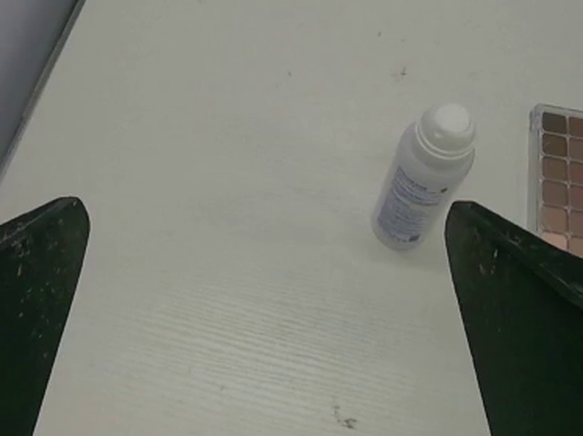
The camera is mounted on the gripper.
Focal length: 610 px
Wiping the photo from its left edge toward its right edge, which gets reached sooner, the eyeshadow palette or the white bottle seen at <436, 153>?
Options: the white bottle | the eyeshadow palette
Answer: the white bottle
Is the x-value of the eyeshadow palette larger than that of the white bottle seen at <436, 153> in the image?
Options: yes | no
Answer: yes
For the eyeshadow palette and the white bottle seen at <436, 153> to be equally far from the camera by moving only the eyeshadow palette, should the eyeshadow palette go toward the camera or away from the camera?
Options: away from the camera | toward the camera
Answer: toward the camera
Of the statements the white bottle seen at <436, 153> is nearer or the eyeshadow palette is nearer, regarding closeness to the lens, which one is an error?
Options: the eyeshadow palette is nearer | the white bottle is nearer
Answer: the eyeshadow palette is nearer
